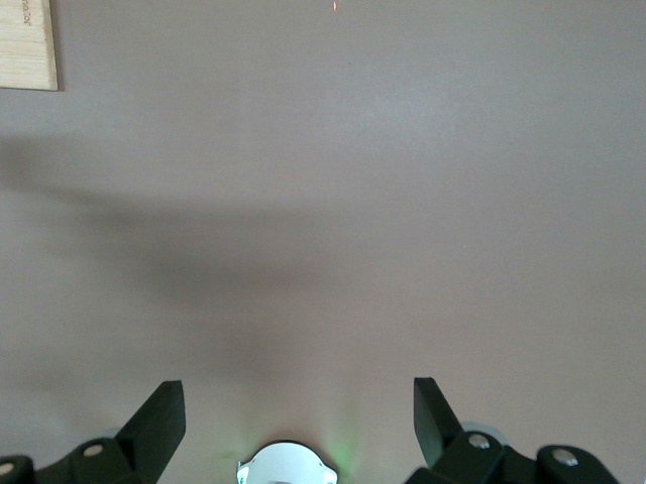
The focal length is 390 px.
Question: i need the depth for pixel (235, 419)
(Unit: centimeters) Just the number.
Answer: 71.6

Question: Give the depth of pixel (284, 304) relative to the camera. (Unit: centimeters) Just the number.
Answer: 66.2

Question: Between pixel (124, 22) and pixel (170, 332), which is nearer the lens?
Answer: pixel (124, 22)

